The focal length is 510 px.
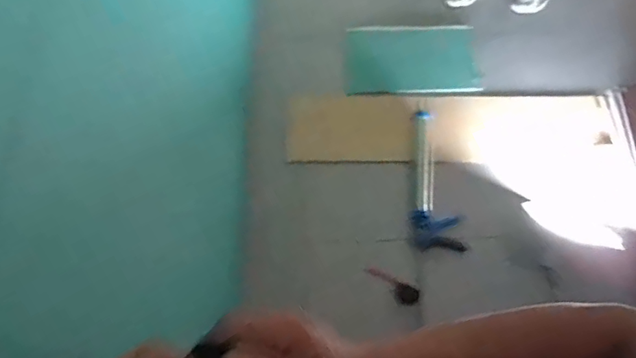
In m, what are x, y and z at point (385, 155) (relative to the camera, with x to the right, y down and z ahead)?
(0.235, -0.080, 1.765)

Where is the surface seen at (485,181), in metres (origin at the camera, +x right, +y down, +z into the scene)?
(0.502, 0.009, 1.513)

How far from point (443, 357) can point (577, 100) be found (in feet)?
5.15

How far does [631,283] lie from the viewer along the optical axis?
1.33 meters

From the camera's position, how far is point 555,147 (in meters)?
1.69

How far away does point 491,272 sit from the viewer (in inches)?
61.09

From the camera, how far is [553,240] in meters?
1.43

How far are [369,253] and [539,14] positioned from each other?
125.6 cm

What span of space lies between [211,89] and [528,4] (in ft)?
4.12

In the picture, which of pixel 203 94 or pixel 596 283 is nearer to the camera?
pixel 596 283

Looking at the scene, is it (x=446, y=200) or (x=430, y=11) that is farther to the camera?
(x=430, y=11)

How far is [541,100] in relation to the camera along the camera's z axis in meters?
1.69

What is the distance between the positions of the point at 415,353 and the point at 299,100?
1378mm

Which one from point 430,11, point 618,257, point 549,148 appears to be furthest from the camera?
point 430,11

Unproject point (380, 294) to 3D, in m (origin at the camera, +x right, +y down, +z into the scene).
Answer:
(0.187, 0.347, 1.520)

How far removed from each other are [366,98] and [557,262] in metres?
0.79

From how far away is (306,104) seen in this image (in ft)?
5.62

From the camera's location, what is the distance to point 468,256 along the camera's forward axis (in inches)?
62.23

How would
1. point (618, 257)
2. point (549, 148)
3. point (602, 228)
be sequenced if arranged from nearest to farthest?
point (618, 257) → point (602, 228) → point (549, 148)

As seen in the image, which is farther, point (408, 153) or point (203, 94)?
point (408, 153)

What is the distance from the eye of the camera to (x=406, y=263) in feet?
5.38

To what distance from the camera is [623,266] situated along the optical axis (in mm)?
1345

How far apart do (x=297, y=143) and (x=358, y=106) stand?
24.6cm
